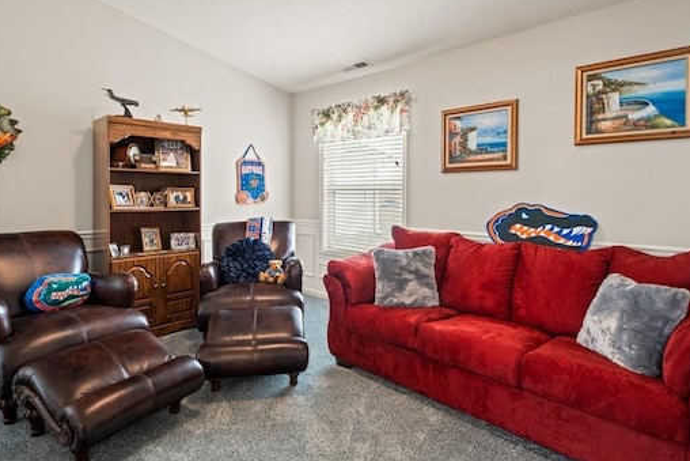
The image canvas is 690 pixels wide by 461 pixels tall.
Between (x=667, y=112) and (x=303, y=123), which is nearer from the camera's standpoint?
(x=667, y=112)

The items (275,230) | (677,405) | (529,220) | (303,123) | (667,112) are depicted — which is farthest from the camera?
(303,123)

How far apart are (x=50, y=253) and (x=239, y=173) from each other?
2050 millimetres

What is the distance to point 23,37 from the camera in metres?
2.91

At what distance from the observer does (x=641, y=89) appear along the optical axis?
8.13 feet

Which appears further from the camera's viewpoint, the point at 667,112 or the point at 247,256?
the point at 247,256

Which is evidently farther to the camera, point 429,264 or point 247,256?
point 247,256

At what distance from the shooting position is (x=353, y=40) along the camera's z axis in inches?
131

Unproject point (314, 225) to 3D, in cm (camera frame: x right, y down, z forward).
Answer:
(-38, -8, 471)

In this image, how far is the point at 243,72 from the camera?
433cm

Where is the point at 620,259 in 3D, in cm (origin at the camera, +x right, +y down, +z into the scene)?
(161, 16, 229)

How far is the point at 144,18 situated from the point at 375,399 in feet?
12.3

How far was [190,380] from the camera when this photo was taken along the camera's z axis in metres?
2.07

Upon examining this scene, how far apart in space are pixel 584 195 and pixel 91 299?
11.7 ft

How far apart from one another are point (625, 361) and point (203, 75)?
4.18 metres

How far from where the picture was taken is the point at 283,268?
351 centimetres

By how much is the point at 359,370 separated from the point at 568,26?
9.52 ft

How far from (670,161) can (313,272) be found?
352 centimetres

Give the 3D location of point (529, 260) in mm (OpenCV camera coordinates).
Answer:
(1207, 190, 2560)

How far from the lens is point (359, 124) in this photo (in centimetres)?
409

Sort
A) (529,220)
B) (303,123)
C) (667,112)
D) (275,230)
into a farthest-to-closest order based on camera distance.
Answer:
(303,123)
(275,230)
(529,220)
(667,112)

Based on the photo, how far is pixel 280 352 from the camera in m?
2.36

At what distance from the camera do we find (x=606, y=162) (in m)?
2.65
